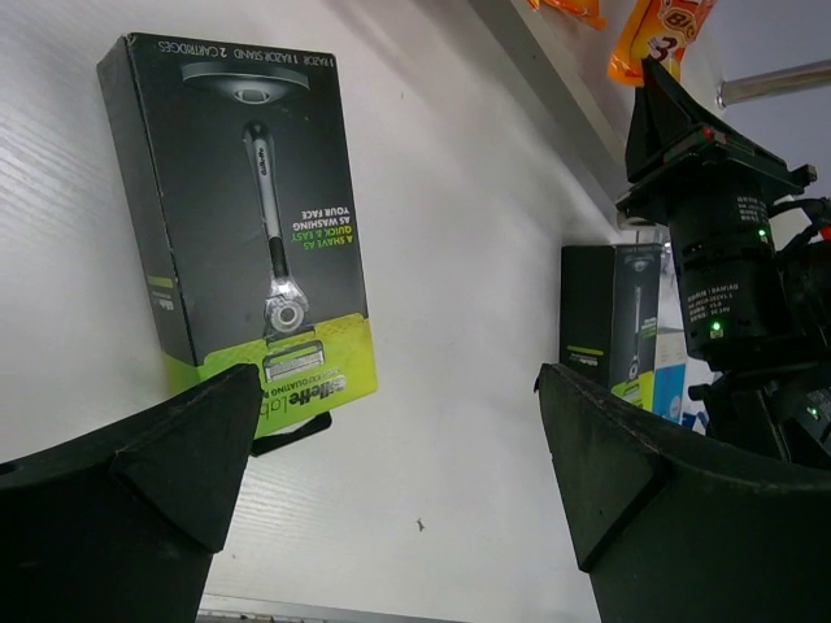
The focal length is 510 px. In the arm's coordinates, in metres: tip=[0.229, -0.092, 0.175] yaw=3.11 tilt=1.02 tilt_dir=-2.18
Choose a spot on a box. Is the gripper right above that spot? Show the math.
Box: at (229, 135)
Going straight down, the gripper lands at: (244, 337)
Gap right in the picture ≈ -0.005 m
Gap up in the picture ≈ 0.090 m
Picture right, in the arm's axes = (cos(yaw), sin(yaw)) = (cos(3.11), sin(3.11)) = (-1.000, 0.032)
Picture up, in the arm's axes = (-sin(yaw), cos(yaw)) = (-0.032, -1.000)
Move = gap right · picture right + gap up · picture up = -0.005 · (-1.000, 0.032) + 0.090 · (-0.032, -1.000) = (0.002, -0.090) m
New position = tip + move = (0.229, -0.092) + (0.002, -0.090) = (0.231, -0.182) m
Distance to move = √(0.002² + (-0.090)²) = 0.090 m
Lined up (within 0.02 m)? 0.090 ≥ 0.02, so no
